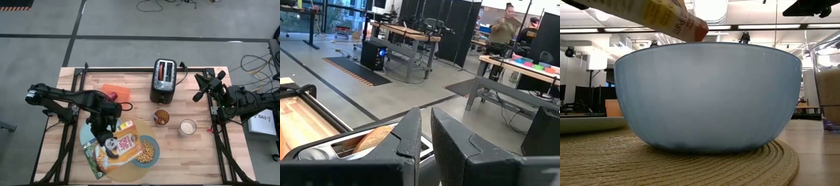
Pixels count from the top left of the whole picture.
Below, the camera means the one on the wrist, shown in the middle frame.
> Tell me the sideways distance I'd have to cover to line up with the bagel slice at 375,138.
Options: left: 0.063 m | right: 0.063 m
left: 0.063 m
> What's the depth to the bagel slice at 375,138?
Options: 0.309 m | 0.157 m
0.309 m
> In the eye-in-hand camera, how far vertically is the bagel slice at 375,138 from the gripper's approach line?
Options: down: 0.130 m | up: 0.130 m
down: 0.130 m
